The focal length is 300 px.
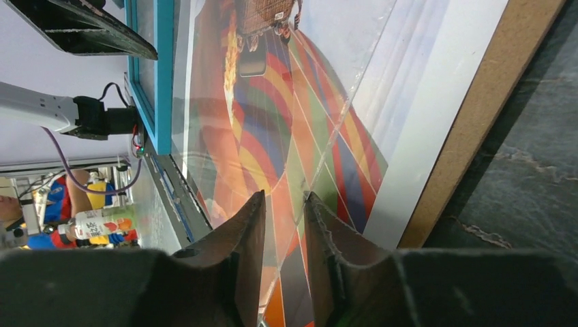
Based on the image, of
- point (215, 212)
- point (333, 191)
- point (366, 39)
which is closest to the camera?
point (366, 39)

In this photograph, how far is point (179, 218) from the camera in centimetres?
44.3

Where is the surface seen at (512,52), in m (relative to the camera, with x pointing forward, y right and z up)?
(0.079, 0.061, 0.031)

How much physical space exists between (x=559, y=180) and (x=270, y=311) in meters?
0.19

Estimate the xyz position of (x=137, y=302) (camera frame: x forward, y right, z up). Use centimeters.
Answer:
(3.3, -1.7, -1.6)

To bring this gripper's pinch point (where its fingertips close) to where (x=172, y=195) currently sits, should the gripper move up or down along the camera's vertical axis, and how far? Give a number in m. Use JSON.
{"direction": "down", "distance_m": 0.035}

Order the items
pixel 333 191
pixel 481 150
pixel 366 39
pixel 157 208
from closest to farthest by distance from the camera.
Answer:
pixel 481 150, pixel 366 39, pixel 333 191, pixel 157 208

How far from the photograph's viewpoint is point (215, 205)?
29.5cm

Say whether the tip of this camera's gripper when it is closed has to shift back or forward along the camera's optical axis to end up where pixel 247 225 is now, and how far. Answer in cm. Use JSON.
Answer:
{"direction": "back", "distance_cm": 5.3}

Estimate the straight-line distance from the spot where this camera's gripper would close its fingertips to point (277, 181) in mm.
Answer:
41

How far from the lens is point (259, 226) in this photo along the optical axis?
12.9cm

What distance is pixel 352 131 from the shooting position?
13.1 cm

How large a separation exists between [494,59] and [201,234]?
1.146 ft

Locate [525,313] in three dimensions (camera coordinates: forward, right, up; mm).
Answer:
(29, 24, -15)

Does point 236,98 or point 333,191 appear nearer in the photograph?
point 333,191

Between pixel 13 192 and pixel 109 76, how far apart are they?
456 millimetres

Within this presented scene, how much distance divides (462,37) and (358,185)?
68mm

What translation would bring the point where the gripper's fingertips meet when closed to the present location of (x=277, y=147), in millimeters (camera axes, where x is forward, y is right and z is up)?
(37, -5, 28)

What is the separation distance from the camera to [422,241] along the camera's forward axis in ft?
0.35

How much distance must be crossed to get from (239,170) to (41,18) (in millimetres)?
177

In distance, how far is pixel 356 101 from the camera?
0.13m

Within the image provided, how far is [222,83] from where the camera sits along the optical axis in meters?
0.25

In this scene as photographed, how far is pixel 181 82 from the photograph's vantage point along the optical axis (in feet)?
1.23

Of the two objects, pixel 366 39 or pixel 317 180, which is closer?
pixel 366 39

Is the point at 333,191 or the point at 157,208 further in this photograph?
the point at 157,208

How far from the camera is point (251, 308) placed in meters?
0.10

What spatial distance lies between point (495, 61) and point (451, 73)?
0.01m
